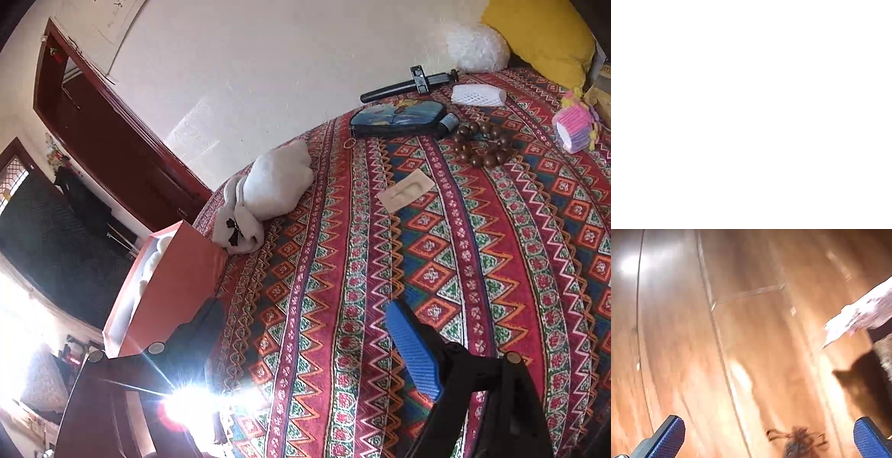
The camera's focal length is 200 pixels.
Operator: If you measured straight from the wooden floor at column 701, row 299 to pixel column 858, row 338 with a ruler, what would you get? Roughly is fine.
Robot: Straight line: 44 cm.
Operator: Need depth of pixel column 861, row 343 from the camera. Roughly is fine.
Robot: The depth is 51 cm.
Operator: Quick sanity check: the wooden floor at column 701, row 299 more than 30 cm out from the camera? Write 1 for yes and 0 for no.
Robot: 1
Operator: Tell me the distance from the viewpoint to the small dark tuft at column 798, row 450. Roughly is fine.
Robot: Somewhere near 40 cm.
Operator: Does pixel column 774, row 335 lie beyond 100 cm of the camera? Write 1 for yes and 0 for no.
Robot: 0
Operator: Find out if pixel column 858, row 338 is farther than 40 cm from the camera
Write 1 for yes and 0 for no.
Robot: 1
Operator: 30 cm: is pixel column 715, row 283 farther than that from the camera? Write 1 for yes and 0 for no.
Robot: 1
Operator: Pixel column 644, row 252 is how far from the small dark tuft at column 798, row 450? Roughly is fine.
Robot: About 69 cm, straight-line.
